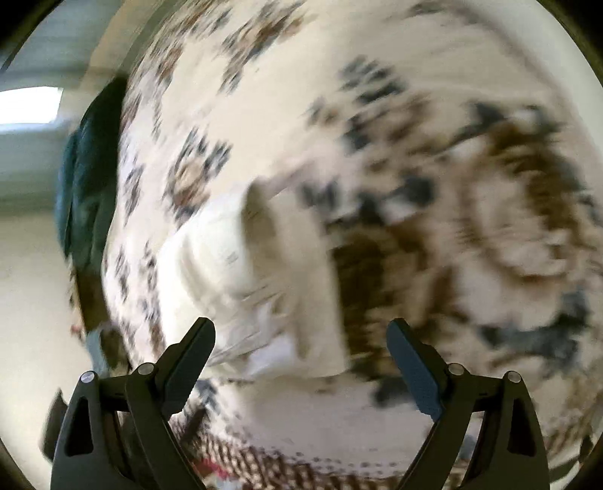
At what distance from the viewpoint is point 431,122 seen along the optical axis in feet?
0.550

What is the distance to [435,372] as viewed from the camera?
0.221 feet

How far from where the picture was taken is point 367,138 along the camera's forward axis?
20.4 centimetres

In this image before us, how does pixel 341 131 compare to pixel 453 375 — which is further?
pixel 341 131

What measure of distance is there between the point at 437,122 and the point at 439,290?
157 mm

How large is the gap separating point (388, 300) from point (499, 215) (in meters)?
0.136

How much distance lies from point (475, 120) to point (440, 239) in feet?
0.407

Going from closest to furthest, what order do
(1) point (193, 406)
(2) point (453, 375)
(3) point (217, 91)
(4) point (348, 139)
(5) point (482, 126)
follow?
(2) point (453, 375) < (5) point (482, 126) < (4) point (348, 139) < (3) point (217, 91) < (1) point (193, 406)

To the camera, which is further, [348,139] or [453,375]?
[348,139]

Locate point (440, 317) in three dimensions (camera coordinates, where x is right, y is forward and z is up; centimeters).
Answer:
(12.9, 18.5, -5.7)

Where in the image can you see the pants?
[241, 264]

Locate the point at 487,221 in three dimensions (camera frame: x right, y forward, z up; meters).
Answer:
(0.162, 0.155, 0.030)

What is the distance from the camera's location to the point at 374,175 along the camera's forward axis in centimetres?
20.7

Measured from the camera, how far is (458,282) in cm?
17.4

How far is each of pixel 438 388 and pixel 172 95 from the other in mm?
675

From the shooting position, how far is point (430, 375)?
66mm

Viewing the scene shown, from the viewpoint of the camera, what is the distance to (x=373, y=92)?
191mm

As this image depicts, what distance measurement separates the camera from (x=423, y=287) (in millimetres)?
192
